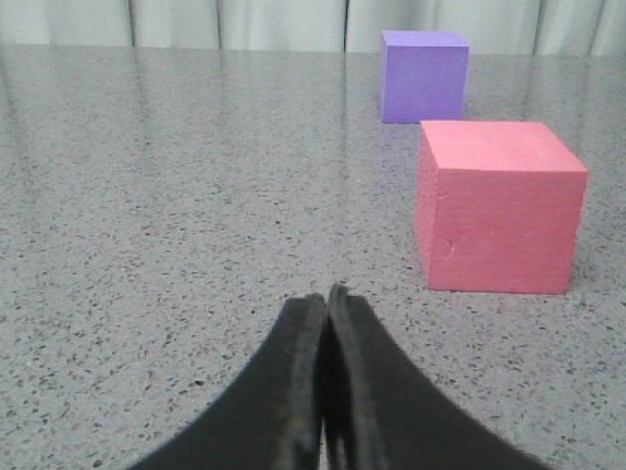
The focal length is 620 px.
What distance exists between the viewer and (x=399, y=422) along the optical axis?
7.4 centimetres

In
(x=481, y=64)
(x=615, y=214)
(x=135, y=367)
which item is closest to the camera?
(x=135, y=367)

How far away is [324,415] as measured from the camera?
4.07 inches

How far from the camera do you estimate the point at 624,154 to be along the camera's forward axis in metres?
0.422

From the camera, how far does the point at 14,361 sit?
0.235 m

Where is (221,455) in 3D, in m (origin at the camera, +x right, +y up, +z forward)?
(-0.010, -0.023, 0.068)

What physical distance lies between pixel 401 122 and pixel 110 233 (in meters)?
0.241

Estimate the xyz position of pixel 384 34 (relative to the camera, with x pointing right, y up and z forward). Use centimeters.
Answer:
(5.6, 15.7, 47.7)

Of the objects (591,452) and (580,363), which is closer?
(591,452)

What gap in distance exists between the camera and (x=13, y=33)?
664 mm

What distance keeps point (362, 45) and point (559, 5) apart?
21.2cm

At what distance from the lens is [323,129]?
457 millimetres

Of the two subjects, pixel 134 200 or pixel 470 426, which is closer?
pixel 470 426

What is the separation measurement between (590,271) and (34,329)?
0.798ft

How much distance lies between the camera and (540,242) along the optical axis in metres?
0.261

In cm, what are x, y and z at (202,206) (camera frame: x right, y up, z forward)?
(-6.2, 1.6, 34.7)

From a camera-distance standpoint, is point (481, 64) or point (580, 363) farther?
point (481, 64)

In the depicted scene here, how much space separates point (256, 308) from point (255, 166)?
0.494 feet

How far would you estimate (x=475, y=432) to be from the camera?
2.80 inches

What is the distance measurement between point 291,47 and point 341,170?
333mm

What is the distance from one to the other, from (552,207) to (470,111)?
0.262 meters

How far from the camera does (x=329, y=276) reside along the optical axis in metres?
0.284

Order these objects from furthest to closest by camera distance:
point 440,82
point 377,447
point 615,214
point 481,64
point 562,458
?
point 481,64, point 440,82, point 615,214, point 562,458, point 377,447
